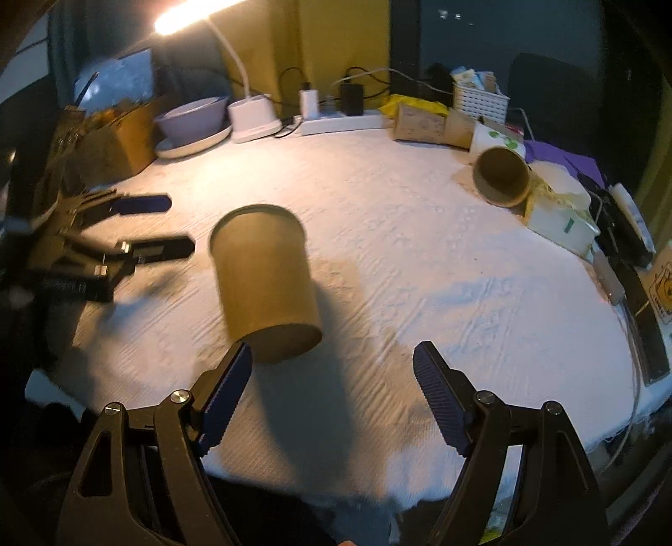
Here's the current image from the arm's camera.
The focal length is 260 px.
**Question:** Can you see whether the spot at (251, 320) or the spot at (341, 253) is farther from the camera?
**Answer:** When the spot at (251, 320) and the spot at (341, 253) are compared by camera distance, the farther is the spot at (341, 253).

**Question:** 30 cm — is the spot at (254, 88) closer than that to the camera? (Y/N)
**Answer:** N

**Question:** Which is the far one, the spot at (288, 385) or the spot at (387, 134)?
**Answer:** Out of the spot at (288, 385) and the spot at (387, 134), the one further from the camera is the spot at (387, 134).

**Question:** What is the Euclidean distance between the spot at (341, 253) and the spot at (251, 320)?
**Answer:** A straight line from the spot at (341, 253) to the spot at (251, 320) would be 11.4 cm long.

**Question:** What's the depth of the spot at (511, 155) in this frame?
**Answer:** The spot at (511, 155) sits 21.3 cm from the camera.

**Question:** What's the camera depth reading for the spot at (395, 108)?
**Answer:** The spot at (395, 108) sits 39.5 cm from the camera.

